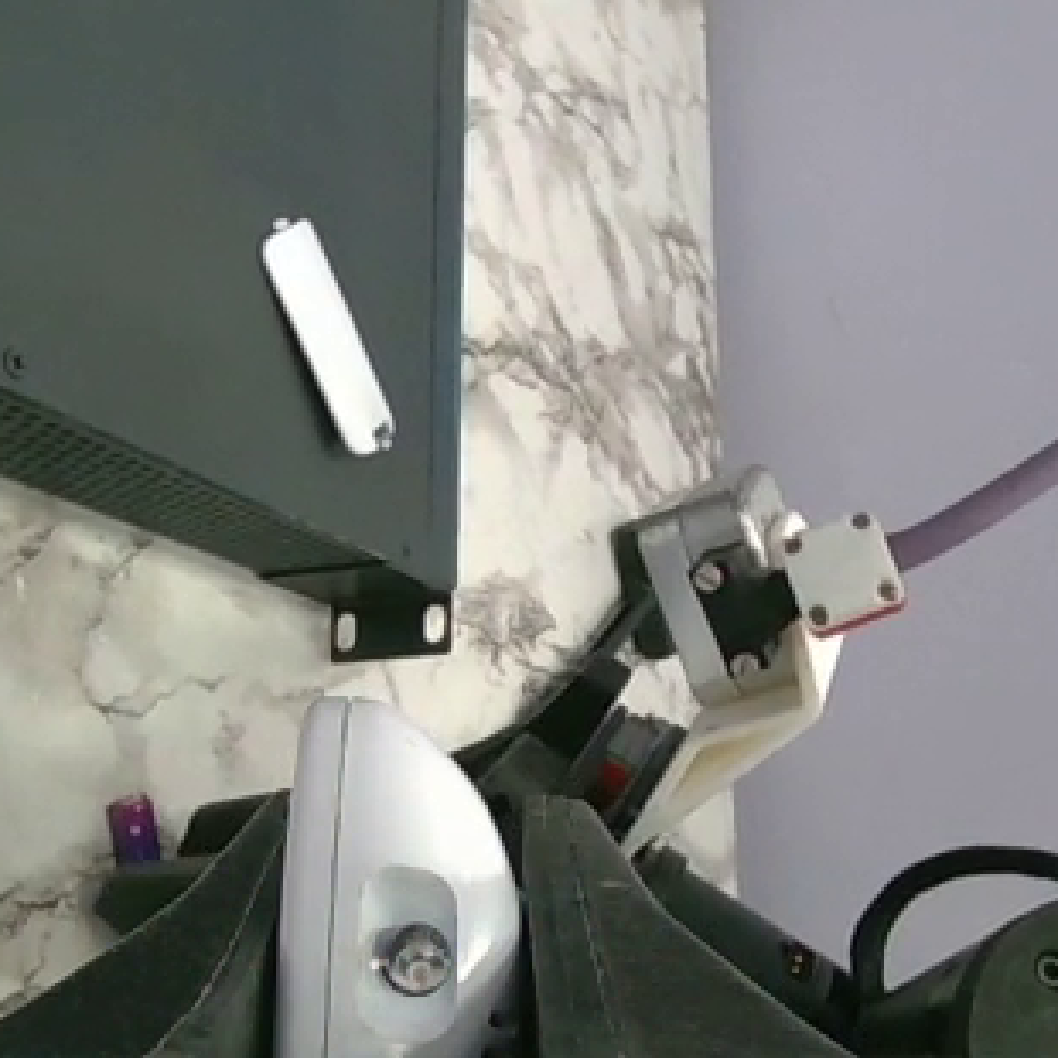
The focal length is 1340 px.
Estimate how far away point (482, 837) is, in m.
0.106
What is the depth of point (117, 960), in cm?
9.6
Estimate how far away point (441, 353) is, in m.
0.422
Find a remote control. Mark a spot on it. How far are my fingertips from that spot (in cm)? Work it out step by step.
Where the fingertips would meet: pixel (440, 826), depth: about 14.9 cm
Remote control: pixel (329, 339), depth: about 34.8 cm
Ahead = object depth - fingertip depth = 34.8 - 14.9 = 19.9 cm
Right of the fingertips: about -3.7 cm
Down from the fingertips: about -10.2 cm
Distance = sqrt(ahead^2 + right^2 + down^2) = sqrt(19.9^2 + (-3.7)^2 + (-10.2)^2) = 22.7 cm
